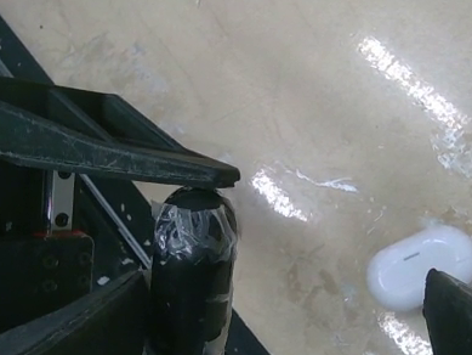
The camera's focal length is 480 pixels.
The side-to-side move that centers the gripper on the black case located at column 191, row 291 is 26 millimetres left.
